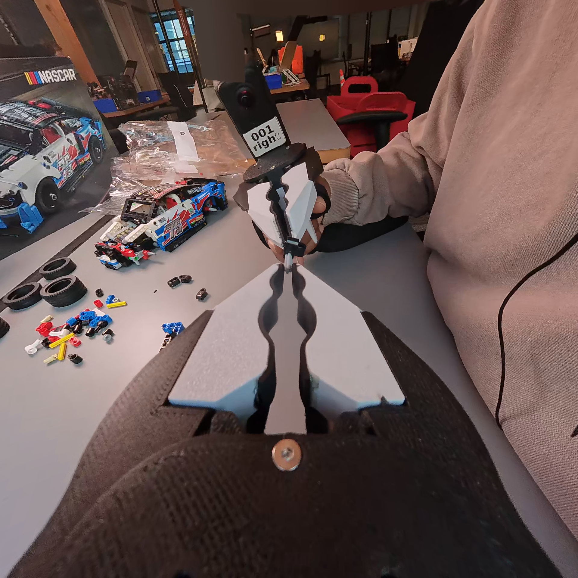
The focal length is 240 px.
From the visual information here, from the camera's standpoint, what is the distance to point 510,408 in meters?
0.15

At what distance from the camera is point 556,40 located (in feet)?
0.49

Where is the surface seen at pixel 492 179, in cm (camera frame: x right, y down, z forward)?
(15.4, -8.3, 18.3)

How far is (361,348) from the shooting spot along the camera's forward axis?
0.08 meters

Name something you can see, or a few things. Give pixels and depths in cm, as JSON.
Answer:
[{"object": "grey table", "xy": [219, 259], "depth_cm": 36.9}, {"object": "small black connector", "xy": [294, 246], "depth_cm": 16.4}, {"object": "part-built race car model", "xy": [162, 219], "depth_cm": 39.0}]

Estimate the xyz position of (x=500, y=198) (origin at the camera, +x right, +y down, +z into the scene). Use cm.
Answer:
(15.3, -6.5, 17.6)

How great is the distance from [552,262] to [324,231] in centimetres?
25.1

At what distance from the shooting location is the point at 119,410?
62 mm

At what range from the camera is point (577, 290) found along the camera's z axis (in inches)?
4.98

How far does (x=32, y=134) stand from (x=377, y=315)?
67.8 cm

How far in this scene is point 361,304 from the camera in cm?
27.2

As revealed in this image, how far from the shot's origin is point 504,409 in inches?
6.26

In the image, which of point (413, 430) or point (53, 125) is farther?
point (53, 125)

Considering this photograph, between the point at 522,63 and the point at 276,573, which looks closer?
the point at 276,573

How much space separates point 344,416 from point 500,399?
16.7 cm

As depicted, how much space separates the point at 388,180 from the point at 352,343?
311 mm

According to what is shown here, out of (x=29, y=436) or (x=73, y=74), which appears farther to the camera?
(x=73, y=74)

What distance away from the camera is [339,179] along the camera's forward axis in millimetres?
316
